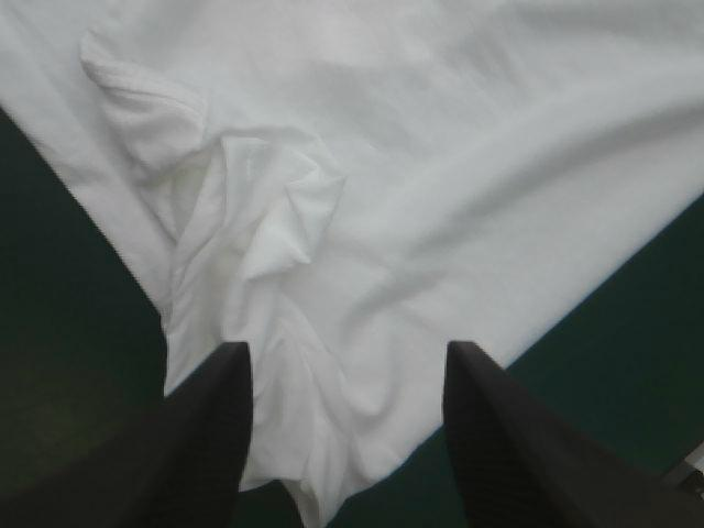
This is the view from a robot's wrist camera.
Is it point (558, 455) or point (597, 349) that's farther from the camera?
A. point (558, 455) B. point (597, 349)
B. point (597, 349)

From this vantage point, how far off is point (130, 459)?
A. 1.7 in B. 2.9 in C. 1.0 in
B. 2.9 in

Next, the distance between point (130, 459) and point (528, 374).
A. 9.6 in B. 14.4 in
A. 9.6 in

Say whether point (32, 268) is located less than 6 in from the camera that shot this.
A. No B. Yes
A. No

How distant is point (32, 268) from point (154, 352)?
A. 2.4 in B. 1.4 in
A. 2.4 in

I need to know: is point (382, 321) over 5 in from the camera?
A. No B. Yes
B. Yes

